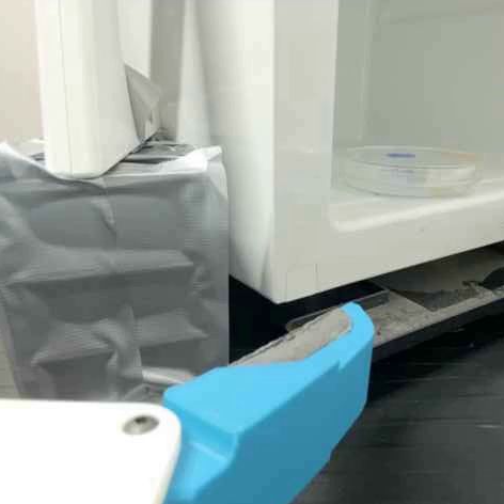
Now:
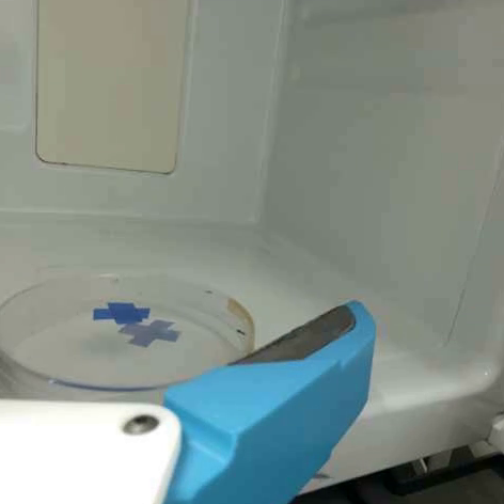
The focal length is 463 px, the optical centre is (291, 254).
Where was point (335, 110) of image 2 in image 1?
[433, 36]
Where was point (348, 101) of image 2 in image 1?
[445, 28]
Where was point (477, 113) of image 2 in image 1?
out of view
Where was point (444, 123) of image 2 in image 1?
out of view
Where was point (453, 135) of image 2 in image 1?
out of view
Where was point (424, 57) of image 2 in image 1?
out of view
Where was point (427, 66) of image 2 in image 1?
out of view
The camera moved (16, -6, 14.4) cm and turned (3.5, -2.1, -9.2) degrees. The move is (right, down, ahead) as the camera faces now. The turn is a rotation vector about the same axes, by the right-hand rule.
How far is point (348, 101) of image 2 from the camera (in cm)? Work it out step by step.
Same point in image 1: (445, 28)
Lens distortion: small
Without the rotation = (445, 28) rotated by (-3.5, 2.1, 9.2) degrees = (491, 87)
Shift in x = 491 - 348 = 143 px
Pixels from centre = 491 - 291 = 200 px
Depth = (focal length * move right - pixels from centre * move ahead) / shift = (463 * 16 - 200 * 14.4) / 143 = (7408 - 2880) / 143 = 4528 / 143 = 31.7 cm
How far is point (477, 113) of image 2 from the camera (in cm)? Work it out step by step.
Same point in image 1: out of view, so can't triangulate
Depth: about 23.6 cm
